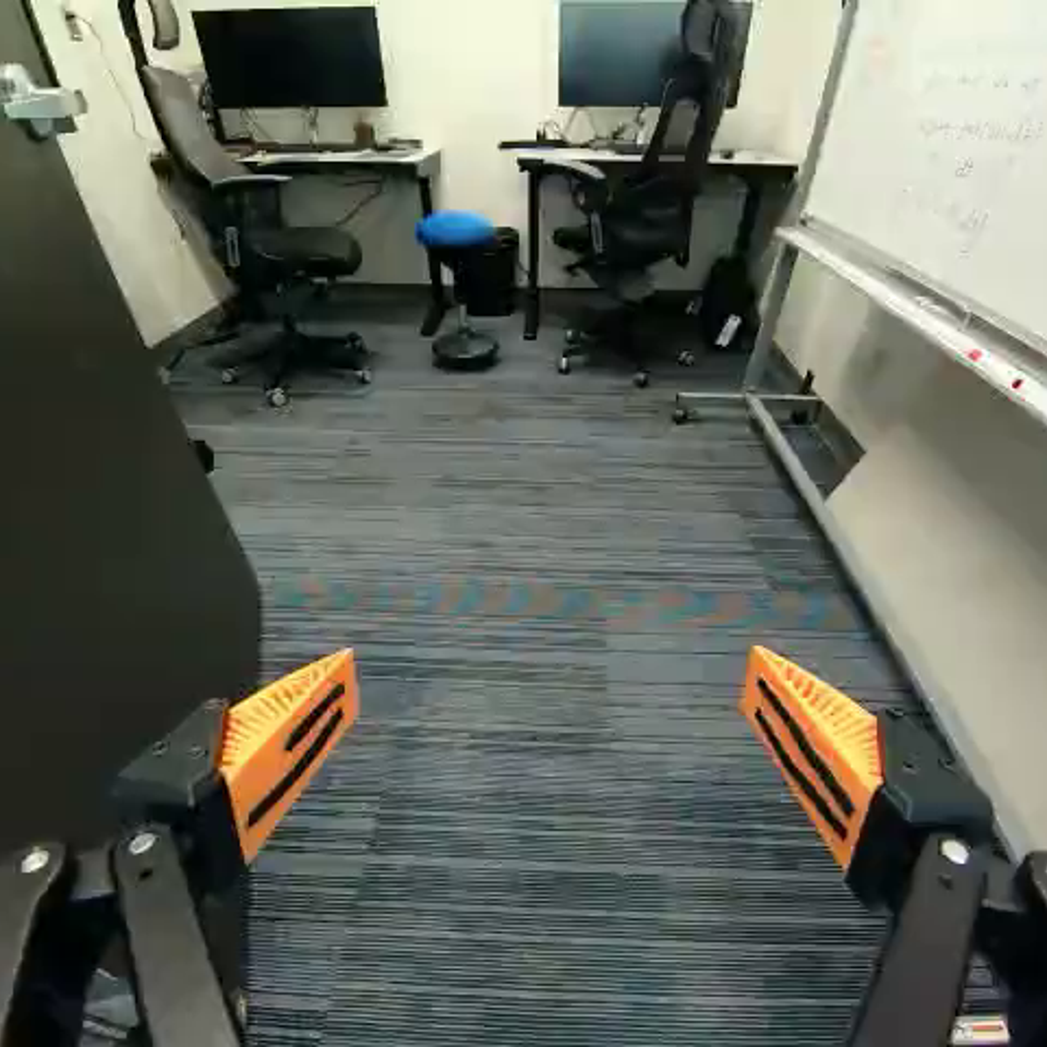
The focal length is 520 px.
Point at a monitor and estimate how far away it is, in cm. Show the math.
Location: (269, 55)
Edge pixels: (204, 59), (381, 56)
Apparent size = √((381 - 204)² + (59 - 56)²) = 177 px
Real size ≈ 80.3 cm
Depth = focal length × real size / apparent size = 520 × 80.3 / 177 = 235.9 cm
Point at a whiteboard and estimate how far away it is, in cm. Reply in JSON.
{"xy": [1021, 147], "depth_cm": 82.6}
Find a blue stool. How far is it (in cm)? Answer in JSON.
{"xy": [454, 238], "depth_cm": 204.7}
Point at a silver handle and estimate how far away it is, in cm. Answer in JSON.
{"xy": [46, 110], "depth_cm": 63.2}
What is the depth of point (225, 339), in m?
2.653
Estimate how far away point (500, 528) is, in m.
1.574
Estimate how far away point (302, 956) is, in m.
0.811
